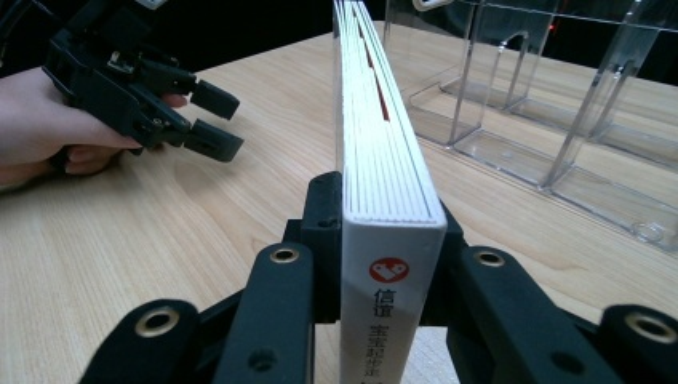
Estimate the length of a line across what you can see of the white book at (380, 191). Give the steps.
True size ≈ 1.9 cm
Endpoints: (343, 192), (434, 191)
Size in pixels = √((434 − 343)² + (192 − 191)²) = 91 px
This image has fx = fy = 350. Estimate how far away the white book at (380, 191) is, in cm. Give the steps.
Depth = focal length × true size / size in pixels = 350 × 1.9 / 91 = 7.3 cm
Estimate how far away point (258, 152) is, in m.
0.31
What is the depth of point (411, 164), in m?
0.08
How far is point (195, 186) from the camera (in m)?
0.28
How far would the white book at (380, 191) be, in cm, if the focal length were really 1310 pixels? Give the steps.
Depth = focal length × true size / size in pixels = 1310 × 1.9 / 91 = 27.4 cm
